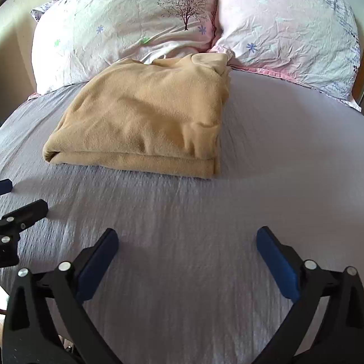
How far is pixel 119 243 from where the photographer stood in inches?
4.91

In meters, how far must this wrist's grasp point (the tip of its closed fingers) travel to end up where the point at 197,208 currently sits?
0.022

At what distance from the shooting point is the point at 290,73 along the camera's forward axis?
0.311 m

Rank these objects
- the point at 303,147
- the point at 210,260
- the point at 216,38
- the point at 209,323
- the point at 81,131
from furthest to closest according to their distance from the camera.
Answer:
the point at 216,38 > the point at 303,147 > the point at 81,131 > the point at 210,260 > the point at 209,323

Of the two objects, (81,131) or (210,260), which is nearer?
(210,260)

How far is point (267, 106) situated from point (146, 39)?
292mm

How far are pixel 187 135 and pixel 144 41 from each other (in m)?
0.324

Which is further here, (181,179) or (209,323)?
(181,179)

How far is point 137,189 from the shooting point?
0.155 m

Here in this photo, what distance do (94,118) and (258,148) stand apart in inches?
7.13

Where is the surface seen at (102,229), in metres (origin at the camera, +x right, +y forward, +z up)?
(-0.068, 0.132, -0.040)

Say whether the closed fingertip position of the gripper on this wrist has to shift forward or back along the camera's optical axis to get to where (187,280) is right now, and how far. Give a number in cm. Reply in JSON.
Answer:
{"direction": "back", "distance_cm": 2.1}

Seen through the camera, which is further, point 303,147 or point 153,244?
point 303,147

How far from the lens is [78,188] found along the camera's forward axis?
6.22 inches

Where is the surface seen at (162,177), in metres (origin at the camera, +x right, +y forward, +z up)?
(-0.018, 0.163, 0.004)

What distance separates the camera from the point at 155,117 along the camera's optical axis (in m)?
0.137

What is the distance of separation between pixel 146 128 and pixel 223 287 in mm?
134

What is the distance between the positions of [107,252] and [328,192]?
0.219 meters

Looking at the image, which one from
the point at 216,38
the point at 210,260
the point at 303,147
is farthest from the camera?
the point at 216,38

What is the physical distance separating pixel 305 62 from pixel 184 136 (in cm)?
41.1

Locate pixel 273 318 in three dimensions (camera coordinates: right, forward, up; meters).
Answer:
(0.066, 0.082, -0.100)

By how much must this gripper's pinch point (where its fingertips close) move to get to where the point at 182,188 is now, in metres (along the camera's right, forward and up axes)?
(-0.004, 0.026, 0.032)

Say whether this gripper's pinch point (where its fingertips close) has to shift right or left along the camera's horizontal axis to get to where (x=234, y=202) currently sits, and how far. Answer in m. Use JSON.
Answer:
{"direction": "right", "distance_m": 0.040}

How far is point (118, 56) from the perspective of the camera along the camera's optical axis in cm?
29.6

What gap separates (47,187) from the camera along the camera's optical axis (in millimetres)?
159

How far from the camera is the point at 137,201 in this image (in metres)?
0.148

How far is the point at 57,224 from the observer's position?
134mm
